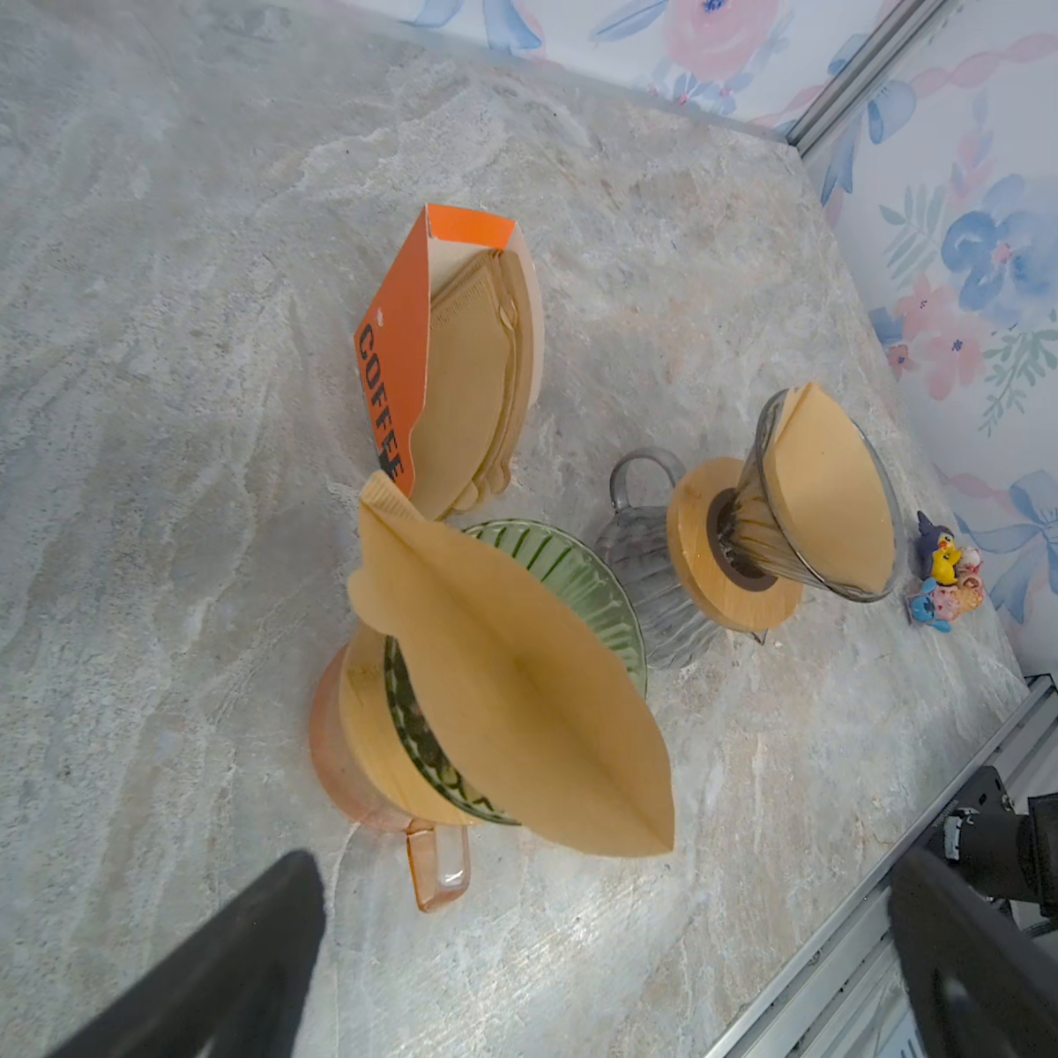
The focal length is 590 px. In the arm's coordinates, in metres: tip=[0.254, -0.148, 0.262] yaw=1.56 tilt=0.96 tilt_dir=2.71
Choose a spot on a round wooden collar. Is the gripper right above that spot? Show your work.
Round wooden collar: at (747, 604)
Spot straight below the gripper: (347, 827)
Gap right in the image ≈ 0.180 m
Gap up in the image ≈ 0.107 m
Image right, in the arm's axes = (cos(yaw), sin(yaw)) = (cos(1.56), sin(1.56)) = (0.011, 1.000)
Image up, in the arm's axes = (-sin(yaw), cos(yaw)) = (-1.000, 0.011)
Move = gap right * image right + gap up * image up = 0.180 * (0.011, 1.000) + 0.107 * (-1.000, 0.011) = (-0.105, 0.181) m
Target = tip + move = (0.254, -0.148) + (-0.105, 0.181) = (0.149, 0.033) m
Distance to move = sqrt((-0.105)^2 + 0.181^2) = 0.209 m
Lined up (within 0.02 m)? 0.209 >= 0.02, so no
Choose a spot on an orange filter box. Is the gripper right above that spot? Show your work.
Orange filter box: at (453, 233)
Spot straight below the gripper: (347, 827)
Gap right in the image ≈ -0.007 m (measured parallel to the ground, though from here the point appears right of the landing spot)
Gap up in the image ≈ 0.262 m
Image right, in the arm's axes = (cos(yaw), sin(yaw)) = (cos(1.56), sin(1.56)) = (0.011, 1.000)
Image up, in the arm's axes = (-sin(yaw), cos(yaw)) = (-1.000, 0.011)
Move = gap right * image right + gap up * image up = -0.007 * (0.011, 1.000) + 0.262 * (-1.000, 0.011) = (-0.262, -0.004) m
Target = tip + move = (0.254, -0.148) + (-0.262, -0.004) = (-0.008, -0.152) m
Distance to move = sqrt((-0.262)^2 + (-0.004)^2) = 0.262 m
Lined up (within 0.02 m)? 0.262 >= 0.02, so no
